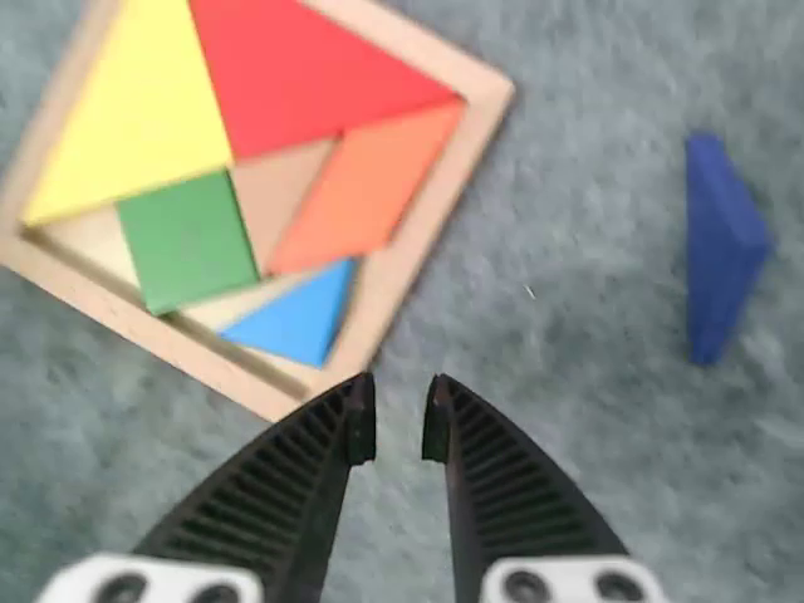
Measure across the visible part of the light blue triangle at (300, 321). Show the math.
True size ~ 2.5 cm
Edge pixels: (283, 292), (324, 361)
Size in pixels = sqrt((324 - 283)**2 + (361 - 292)**2) = 80 px
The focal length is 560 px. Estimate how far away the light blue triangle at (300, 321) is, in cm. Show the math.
Distance = focal length * true size / size in pixels = 560 * 2.5 / 80 = 17.5 cm
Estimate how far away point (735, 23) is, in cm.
16.7
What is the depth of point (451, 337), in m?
0.177
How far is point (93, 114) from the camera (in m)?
0.173
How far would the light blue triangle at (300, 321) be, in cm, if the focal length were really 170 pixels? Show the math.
Distance = focal length * true size / size in pixels = 170 * 2.5 / 80 = 5.3 cm
